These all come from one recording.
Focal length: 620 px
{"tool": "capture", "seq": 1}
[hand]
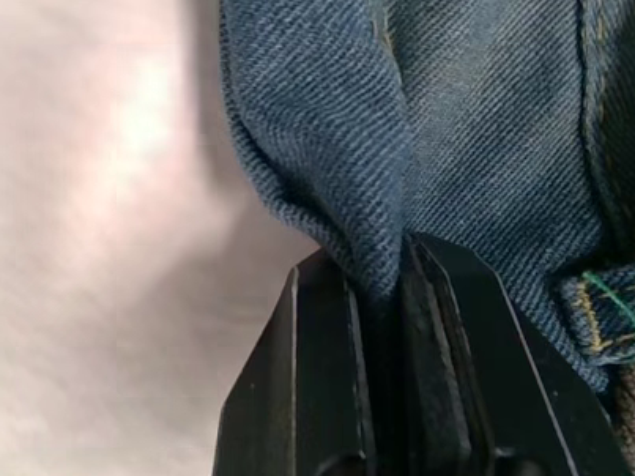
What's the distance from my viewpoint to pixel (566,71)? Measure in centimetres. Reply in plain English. Roughly 9.9 centimetres.
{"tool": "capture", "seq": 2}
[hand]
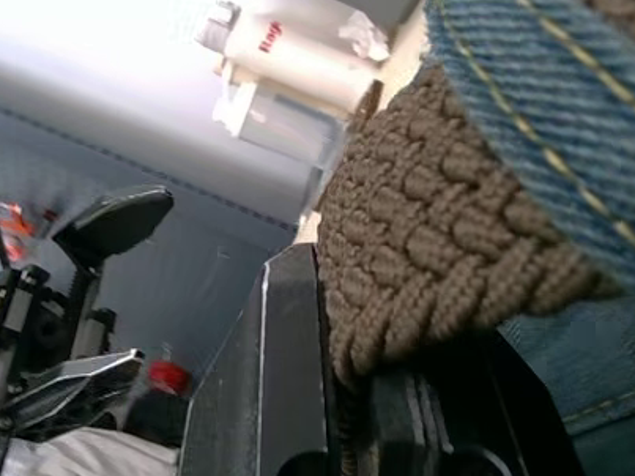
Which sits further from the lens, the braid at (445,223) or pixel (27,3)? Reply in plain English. Pixel (27,3) is the farther one.
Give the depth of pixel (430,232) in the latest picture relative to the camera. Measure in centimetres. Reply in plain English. It's 6.2 centimetres away.
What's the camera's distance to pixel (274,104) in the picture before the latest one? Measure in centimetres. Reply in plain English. Roughly 7.7 centimetres.
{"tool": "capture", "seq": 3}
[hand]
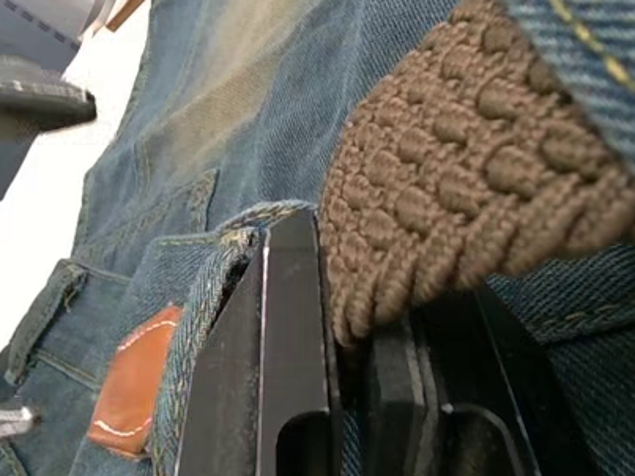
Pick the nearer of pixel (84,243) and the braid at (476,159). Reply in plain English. The braid at (476,159), it seems.
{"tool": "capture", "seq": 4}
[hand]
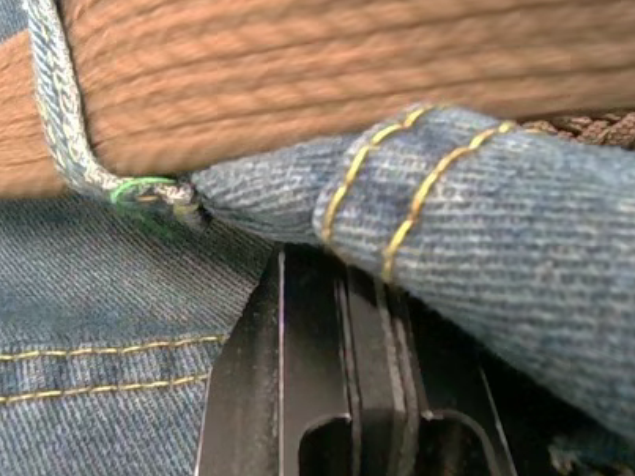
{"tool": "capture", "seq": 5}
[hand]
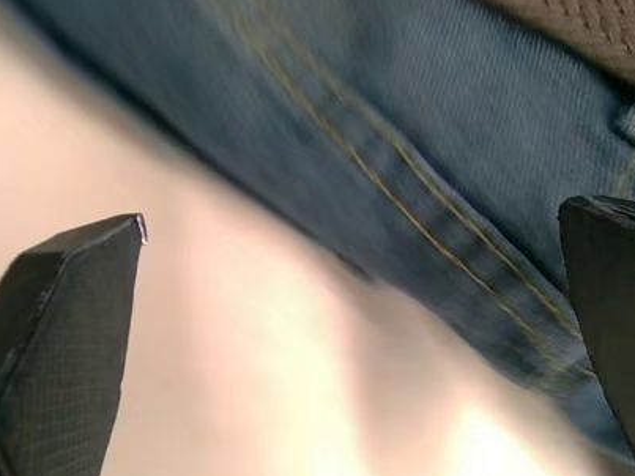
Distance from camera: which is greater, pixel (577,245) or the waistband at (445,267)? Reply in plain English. The waistband at (445,267), I'd say.
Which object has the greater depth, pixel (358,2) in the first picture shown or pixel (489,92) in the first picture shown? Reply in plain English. Pixel (489,92) in the first picture shown is further.
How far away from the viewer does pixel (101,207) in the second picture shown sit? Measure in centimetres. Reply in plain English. Roughly 29.3 centimetres.
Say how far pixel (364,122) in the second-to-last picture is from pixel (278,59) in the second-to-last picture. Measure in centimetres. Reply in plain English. My estimate is 1.2 centimetres.
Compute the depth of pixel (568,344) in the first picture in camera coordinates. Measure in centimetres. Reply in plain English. 9.5 centimetres or so.
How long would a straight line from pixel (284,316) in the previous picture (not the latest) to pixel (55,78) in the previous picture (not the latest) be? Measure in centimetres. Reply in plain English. Close to 4.3 centimetres.
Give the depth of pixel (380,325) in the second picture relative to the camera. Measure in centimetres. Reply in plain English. About 6.3 centimetres.
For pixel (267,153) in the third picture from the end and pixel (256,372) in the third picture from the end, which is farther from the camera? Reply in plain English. Pixel (267,153) in the third picture from the end is the farther one.
